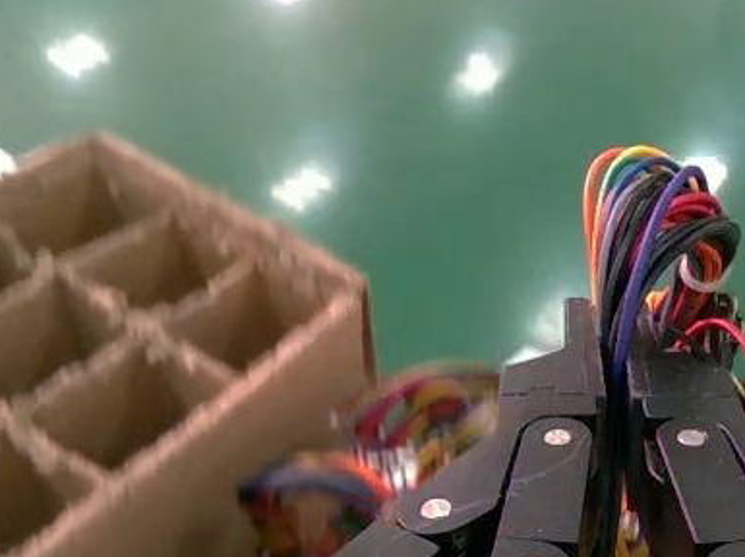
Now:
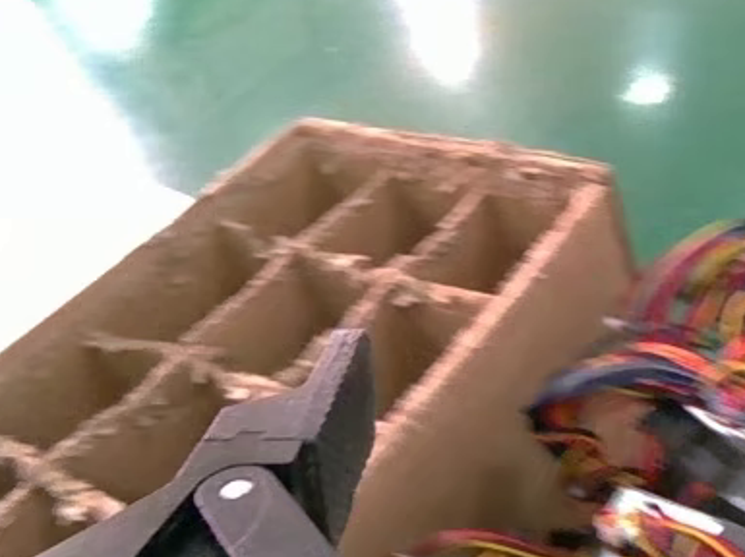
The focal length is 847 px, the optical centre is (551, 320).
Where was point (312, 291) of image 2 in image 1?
[66, 318]
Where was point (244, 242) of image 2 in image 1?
[7, 250]
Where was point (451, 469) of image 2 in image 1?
[158, 530]
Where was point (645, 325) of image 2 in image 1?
[355, 436]
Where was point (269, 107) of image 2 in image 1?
out of view
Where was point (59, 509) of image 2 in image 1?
out of view
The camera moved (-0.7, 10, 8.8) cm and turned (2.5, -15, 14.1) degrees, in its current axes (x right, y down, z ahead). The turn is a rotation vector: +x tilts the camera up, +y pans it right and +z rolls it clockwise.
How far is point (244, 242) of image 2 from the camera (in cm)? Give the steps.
In image 1: (7, 250)
Lens distortion: small
Corrected for the turn = (7, 250) rotated by (-2.5, 15, -14.1) degrees = (282, 387)
Shift in y = 387 - 242 = 145 px
Pixels from centre = 387 - 320 = 67 px
Depth = (focal length * move down - pixels from centre * move ahead) / shift = (847 * 10 - 67 * 8.8) / 145 = (8470 - 589.6) / 145 = 7880.4 / 145 = 54.3 cm
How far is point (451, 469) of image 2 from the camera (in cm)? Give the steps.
In image 1: (158, 530)
Lens distortion: small
Corrected for the turn = (158, 530) rotated by (-2.5, 15, -14.1) degrees = (460, 611)
Shift in y = 611 - 469 = 142 px
Pixels from centre = 611 - 320 = 291 px
Depth = (focal length * move down - pixels from centre * move ahead) / shift = (847 * 10 - 291 * 8.8) / 142 = (8470 - 2560.8) / 142 = 5909.2 / 142 = 41.6 cm
